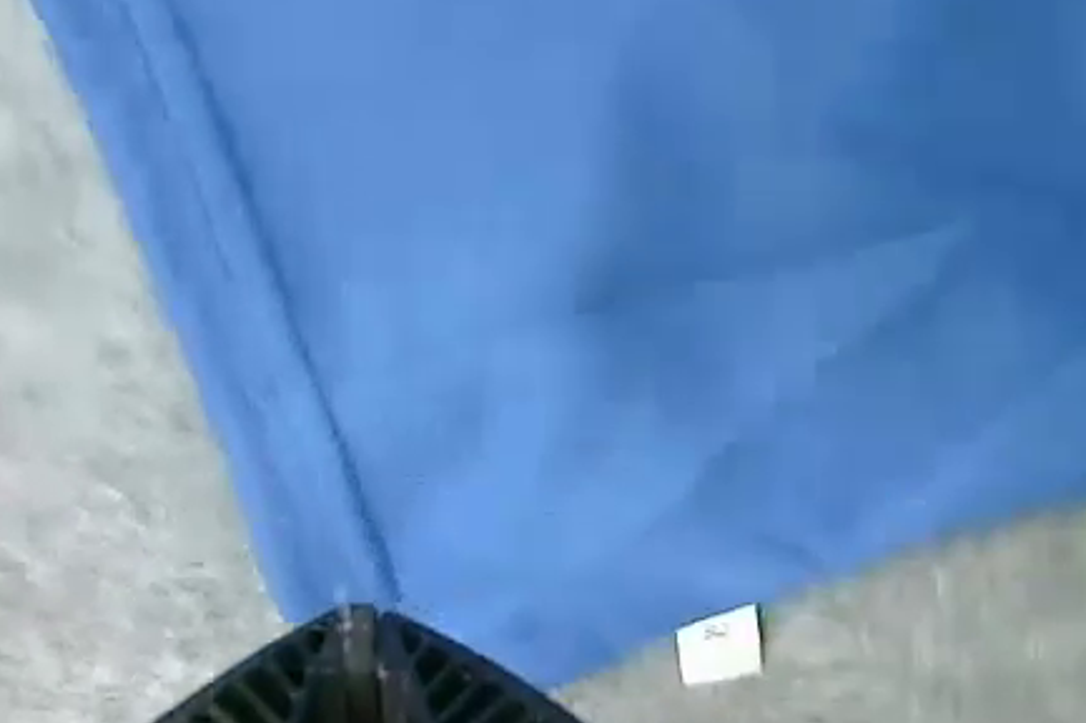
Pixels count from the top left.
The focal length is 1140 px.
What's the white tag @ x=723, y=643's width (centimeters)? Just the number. 1.5
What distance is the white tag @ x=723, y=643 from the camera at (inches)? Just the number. 7.6
